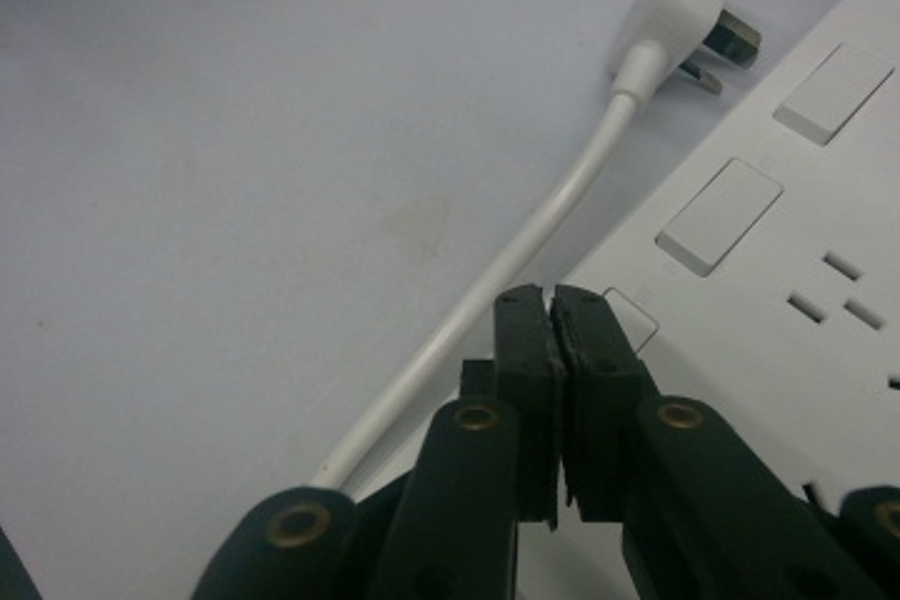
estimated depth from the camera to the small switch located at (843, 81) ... 131 millimetres
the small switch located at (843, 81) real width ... 14 millimetres
